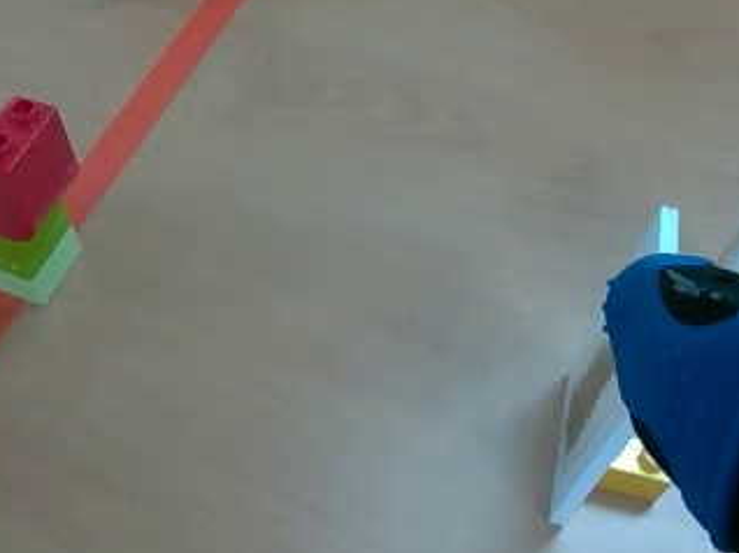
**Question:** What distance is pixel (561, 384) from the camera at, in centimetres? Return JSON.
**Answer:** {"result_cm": 38}

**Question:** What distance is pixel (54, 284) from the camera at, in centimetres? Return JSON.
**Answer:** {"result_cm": 38}

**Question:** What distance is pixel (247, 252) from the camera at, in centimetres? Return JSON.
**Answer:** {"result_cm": 40}

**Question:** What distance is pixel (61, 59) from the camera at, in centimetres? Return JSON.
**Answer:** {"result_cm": 46}

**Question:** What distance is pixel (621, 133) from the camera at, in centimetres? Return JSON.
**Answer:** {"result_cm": 45}

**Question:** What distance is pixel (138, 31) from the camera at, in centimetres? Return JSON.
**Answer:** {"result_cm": 48}

